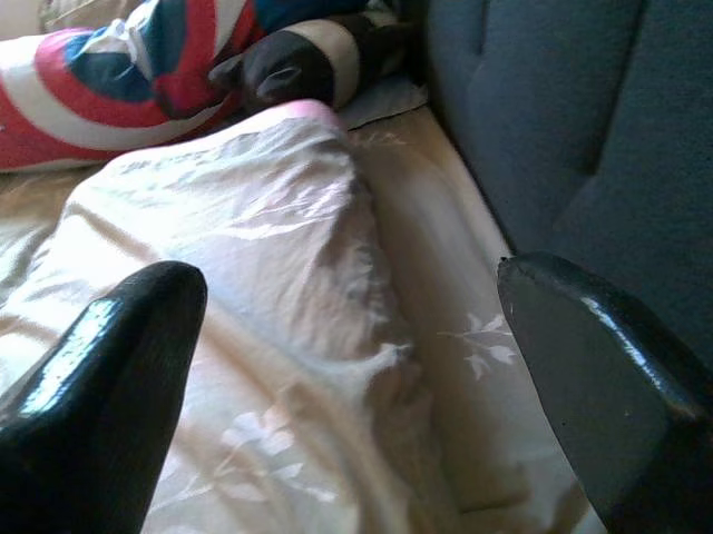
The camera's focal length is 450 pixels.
Looking at the spot at pixel (362, 197) and the spot at pixel (295, 329), the camera sits closer to the spot at pixel (295, 329).
Looking at the pillow @ (244, 244) and the spot at pixel (372, 116), the camera sits closer to the pillow @ (244, 244).
Looking at the spot at pixel (124, 233) and the spot at pixel (384, 443), the camera sits closer to the spot at pixel (384, 443).
From the viewpoint of this photo, the spot at pixel (276, 285) is 355 millimeters away.
The actual distance between the spot at pixel (276, 285) and the pillow @ (244, 244) is close to 74 millimeters.
